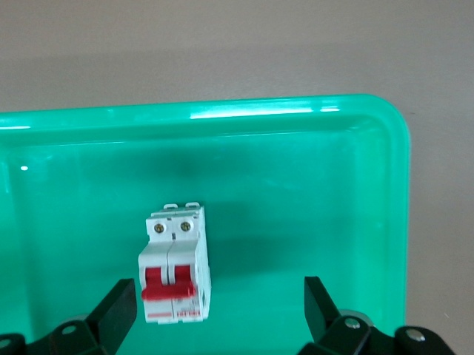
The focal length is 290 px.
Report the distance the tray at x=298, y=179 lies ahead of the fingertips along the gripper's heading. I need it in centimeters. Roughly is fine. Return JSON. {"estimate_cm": 8}
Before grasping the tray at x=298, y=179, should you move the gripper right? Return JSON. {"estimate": true}
